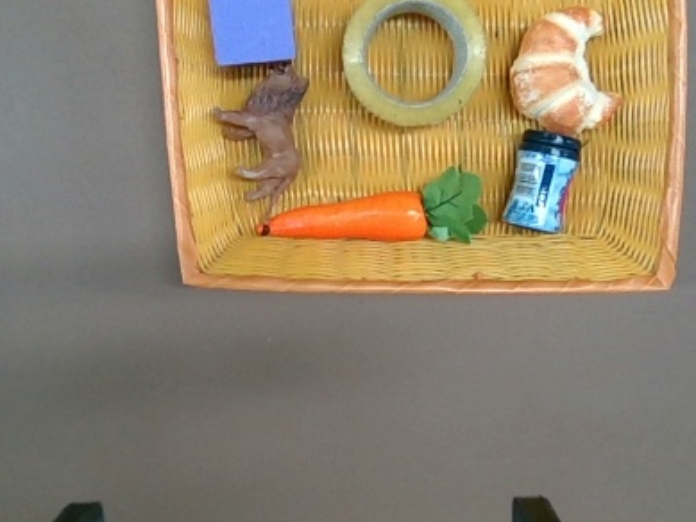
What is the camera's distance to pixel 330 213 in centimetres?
58.2

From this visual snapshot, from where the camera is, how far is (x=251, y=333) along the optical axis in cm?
61.0

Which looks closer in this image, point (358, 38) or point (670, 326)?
point (358, 38)

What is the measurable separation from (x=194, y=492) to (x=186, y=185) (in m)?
0.284

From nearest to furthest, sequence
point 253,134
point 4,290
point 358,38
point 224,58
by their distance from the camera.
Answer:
1. point 224,58
2. point 358,38
3. point 253,134
4. point 4,290

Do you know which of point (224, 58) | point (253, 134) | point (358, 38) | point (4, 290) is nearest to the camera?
point (224, 58)

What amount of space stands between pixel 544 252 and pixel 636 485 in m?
0.235

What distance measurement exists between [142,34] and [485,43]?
285 mm

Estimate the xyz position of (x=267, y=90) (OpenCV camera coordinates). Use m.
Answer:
(-0.065, -0.138, 0.560)

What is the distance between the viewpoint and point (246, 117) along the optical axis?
0.560 meters

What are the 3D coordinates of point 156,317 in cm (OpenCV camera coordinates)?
(-16.8, 5.0, 61.0)

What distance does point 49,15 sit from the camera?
58.2 cm

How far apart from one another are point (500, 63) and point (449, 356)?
255 millimetres

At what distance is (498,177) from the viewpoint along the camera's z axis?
592 millimetres

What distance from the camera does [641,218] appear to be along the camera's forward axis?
0.561m

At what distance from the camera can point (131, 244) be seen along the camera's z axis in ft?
1.979

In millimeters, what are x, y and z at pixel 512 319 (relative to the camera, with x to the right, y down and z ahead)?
(144, 51, 604)

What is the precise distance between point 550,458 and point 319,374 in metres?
0.221

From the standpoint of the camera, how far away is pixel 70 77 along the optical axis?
1.928 ft

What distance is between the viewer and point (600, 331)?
603mm

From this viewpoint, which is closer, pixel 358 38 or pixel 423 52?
pixel 358 38

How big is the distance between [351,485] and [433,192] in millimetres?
273

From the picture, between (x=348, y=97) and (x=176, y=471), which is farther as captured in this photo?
(x=176, y=471)
